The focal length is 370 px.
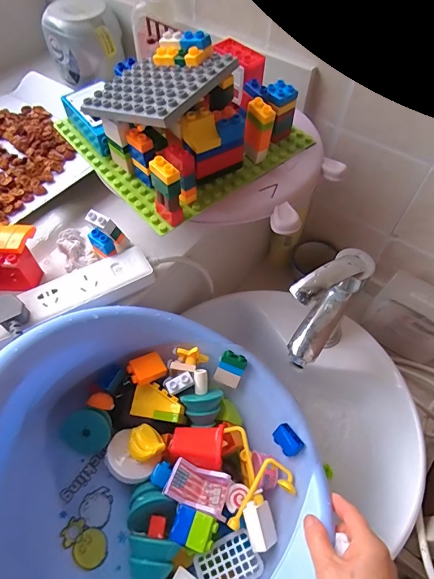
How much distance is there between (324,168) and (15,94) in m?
0.625

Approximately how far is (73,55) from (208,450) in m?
0.707

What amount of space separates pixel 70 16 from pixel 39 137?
236 millimetres

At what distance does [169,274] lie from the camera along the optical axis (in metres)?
0.515

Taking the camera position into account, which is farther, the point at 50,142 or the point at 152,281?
the point at 50,142

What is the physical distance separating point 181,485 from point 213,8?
70.0 cm

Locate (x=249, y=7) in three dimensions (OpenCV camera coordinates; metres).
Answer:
(0.050, -0.432, 0.567)

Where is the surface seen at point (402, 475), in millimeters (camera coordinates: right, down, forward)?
(235, 236, 470)

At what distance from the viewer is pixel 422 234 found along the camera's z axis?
2.064ft

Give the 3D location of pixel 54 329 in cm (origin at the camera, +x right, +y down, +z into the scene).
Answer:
(-16.7, 4.1, 38.1)

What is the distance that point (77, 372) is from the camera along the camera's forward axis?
44.3 cm

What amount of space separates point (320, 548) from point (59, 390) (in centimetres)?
31.8

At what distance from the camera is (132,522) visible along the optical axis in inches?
15.15

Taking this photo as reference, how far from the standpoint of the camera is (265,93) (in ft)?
1.459

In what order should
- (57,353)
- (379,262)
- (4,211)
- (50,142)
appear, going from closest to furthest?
(57,353) < (4,211) < (50,142) < (379,262)

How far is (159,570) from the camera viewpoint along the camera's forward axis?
1.177 feet

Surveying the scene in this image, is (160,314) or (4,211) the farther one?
(4,211)

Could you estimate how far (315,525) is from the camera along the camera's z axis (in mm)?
355

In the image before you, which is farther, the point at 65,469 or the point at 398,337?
the point at 398,337

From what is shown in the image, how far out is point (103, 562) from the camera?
367 millimetres

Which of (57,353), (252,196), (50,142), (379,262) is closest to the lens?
(57,353)

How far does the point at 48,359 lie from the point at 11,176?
1.186ft

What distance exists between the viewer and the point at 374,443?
0.521 m
